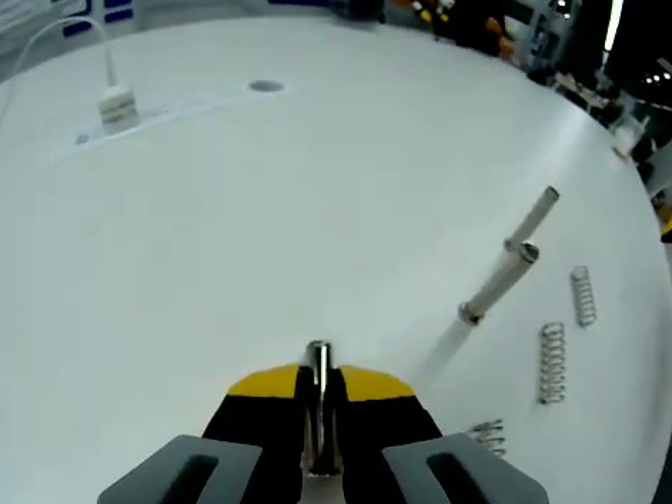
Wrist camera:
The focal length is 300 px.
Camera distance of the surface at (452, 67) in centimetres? 61.0 cm
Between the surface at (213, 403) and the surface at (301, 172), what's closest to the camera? the surface at (213, 403)
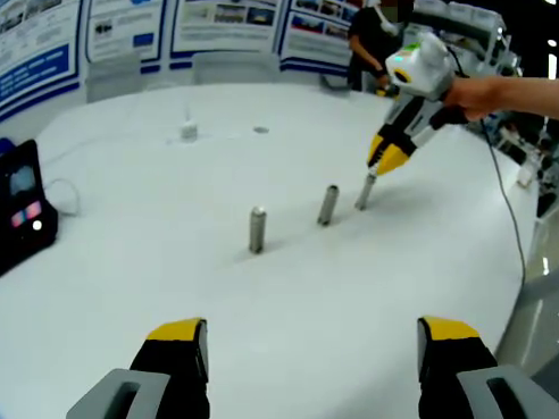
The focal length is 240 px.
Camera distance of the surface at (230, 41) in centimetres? 169.0 cm
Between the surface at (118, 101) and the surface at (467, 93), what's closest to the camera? the surface at (467, 93)
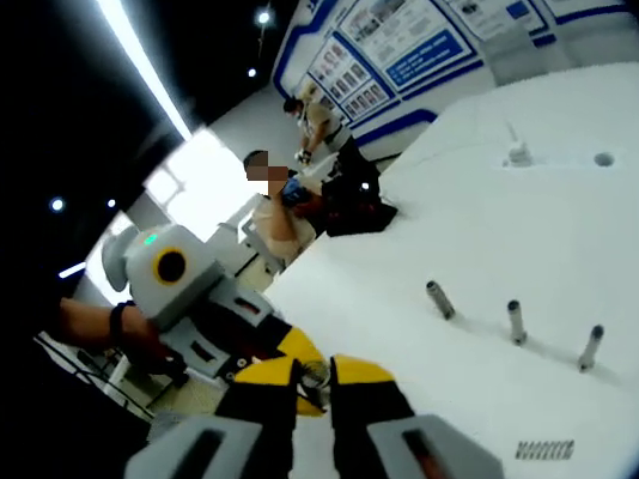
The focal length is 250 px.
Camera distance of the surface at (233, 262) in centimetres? 438.3 cm
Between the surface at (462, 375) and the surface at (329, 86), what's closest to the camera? the surface at (462, 375)
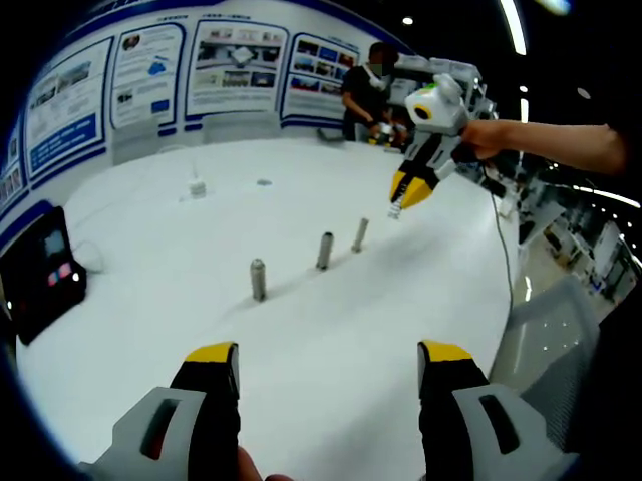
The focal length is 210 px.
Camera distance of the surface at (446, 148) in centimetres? 22.4 cm
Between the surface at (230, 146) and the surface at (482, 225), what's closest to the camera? the surface at (482, 225)
